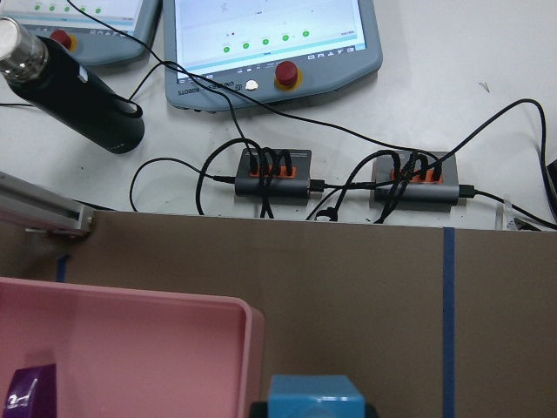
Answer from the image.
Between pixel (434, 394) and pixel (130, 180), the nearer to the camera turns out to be pixel (434, 394).
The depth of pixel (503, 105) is 0.513 metres.
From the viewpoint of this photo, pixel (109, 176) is 0.580 metres away.
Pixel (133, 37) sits 0.593 metres from the camera.
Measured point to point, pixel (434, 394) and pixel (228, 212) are 0.318 metres apart.
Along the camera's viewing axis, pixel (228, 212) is 0.537 metres out.
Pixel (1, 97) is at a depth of 0.650 metres.
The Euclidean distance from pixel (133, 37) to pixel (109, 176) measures 0.208 metres.
